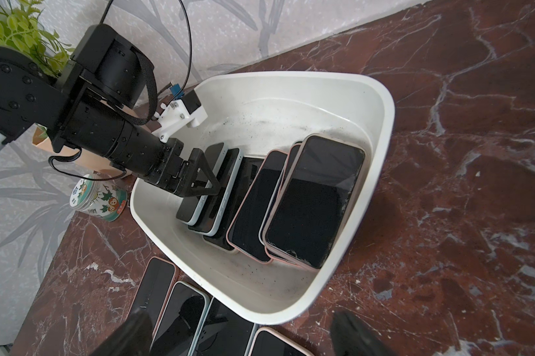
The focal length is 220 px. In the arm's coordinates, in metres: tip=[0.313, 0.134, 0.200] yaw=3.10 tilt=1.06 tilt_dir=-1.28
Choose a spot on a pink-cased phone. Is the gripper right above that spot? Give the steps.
Pink-cased phone: pixel (308, 353)
Spot straight below the gripper: (331, 322)
Offset right in the picture: about -0.026 m
Offset up in the picture: about -0.027 m
Picture right, in the arm's axes = (cos(yaw), sin(yaw)) = (cos(3.10), sin(3.10)) = (-0.999, 0.042)
Picture up, in the arm's axes = (-sin(yaw), cos(yaw)) = (-0.042, -0.999)
Move = offset right * picture right + offset up * picture up = -0.026 * (-0.999, 0.042) + (-0.027) * (-0.042, -0.999) = (0.027, 0.026) m
Target = tip + move = (0.313, 0.134) + (0.027, 0.026) = (0.340, 0.160) m
Length of the move = sqrt(0.027^2 + 0.026^2) = 0.037 m
Lined up (within 0.02 m)? 0.037 >= 0.02, so no
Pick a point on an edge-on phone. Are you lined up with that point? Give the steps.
Edge-on phone: pixel (192, 204)
Spot straight below the gripper: (331, 322)
Offset right in the picture: about -0.181 m
Offset up in the picture: about 0.158 m
Picture right, in the arm's axes = (cos(yaw), sin(yaw)) = (cos(3.10), sin(3.10)) = (-0.999, 0.042)
Picture up, in the arm's axes = (-sin(yaw), cos(yaw)) = (-0.042, -0.999)
Move = offset right * picture right + offset up * picture up = -0.181 * (-0.999, 0.042) + 0.158 * (-0.042, -0.999) = (0.174, -0.165) m
Target = tip + move = (0.313, 0.134) + (0.174, -0.165) = (0.487, -0.031) m
Length of the move = sqrt(0.174^2 + (-0.165)^2) = 0.240 m
Lined up (within 0.02 m)? 0.240 >= 0.02, so no
